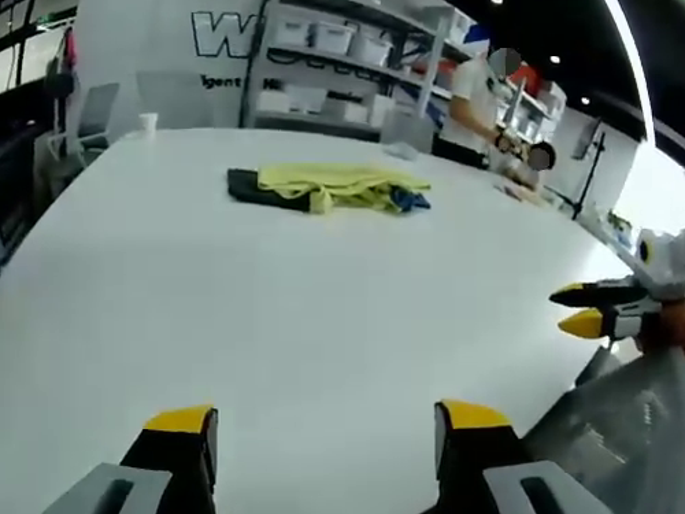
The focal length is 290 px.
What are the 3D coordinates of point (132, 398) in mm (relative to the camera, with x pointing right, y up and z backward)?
(-155, -102, -154)

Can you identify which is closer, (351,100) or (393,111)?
(393,111)

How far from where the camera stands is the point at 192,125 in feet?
3.61

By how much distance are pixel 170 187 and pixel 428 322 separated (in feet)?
1.56

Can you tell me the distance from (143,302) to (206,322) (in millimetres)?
73

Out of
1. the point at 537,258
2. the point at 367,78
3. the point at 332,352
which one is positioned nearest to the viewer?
the point at 332,352

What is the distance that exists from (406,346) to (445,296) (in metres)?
0.12

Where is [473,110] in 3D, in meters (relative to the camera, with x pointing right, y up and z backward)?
(0.741, 0.832, -1.376)

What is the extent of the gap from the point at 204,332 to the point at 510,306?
401mm

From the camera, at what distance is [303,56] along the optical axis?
7.419ft

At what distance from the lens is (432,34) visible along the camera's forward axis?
2.01m

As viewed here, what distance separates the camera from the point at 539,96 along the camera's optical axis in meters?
3.57

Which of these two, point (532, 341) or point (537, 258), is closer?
point (532, 341)

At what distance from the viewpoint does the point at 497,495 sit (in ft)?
0.15

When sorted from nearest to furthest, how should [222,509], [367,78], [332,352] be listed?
[222,509] < [332,352] < [367,78]

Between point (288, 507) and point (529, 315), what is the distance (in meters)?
0.41

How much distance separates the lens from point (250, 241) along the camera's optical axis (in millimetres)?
361

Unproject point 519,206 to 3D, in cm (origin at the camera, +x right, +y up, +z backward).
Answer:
(76.4, 22.8, -107.6)

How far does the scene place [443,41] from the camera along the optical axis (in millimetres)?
2018

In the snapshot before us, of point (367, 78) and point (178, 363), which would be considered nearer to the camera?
point (178, 363)

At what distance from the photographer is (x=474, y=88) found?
4.318 ft

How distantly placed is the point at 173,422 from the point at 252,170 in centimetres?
59.4

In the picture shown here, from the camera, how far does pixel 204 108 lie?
1.18 meters
